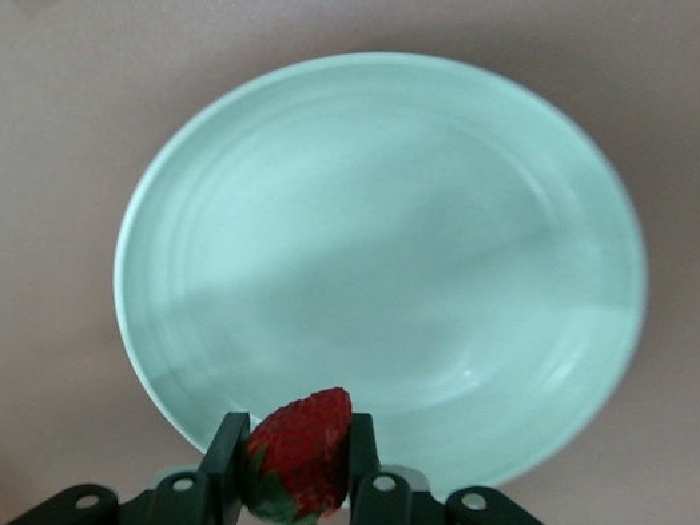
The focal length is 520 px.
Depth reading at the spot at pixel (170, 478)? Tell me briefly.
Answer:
The spot at pixel (170, 478) sits about 11.9 centimetres away.
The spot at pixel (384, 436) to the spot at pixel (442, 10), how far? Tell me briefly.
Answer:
18.2 centimetres or so.
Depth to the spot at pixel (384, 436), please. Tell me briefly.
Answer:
The camera is 24.5 centimetres from the spot at pixel (384, 436).
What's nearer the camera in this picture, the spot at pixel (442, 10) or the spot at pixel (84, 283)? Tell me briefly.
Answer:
Pretty sure it's the spot at pixel (442, 10).
